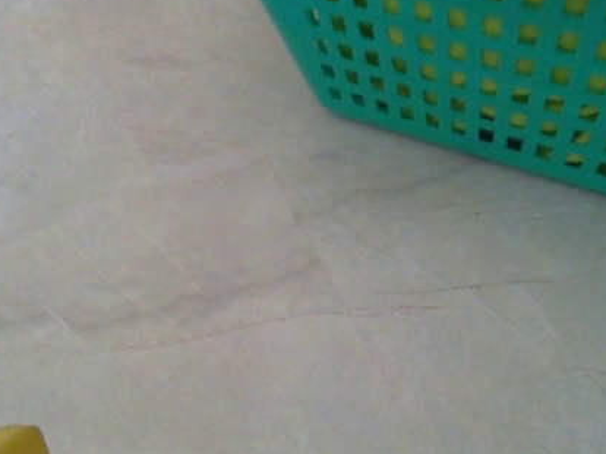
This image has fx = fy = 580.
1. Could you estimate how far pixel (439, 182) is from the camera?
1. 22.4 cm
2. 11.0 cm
1
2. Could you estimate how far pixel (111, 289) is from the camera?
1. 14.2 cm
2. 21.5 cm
2
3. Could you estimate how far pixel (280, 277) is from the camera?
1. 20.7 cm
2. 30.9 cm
1
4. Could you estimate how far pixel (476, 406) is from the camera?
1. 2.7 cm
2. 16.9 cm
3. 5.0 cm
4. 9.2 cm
2
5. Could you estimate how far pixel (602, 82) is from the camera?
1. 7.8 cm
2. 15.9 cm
2
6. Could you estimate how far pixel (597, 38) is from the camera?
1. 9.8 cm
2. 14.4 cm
2
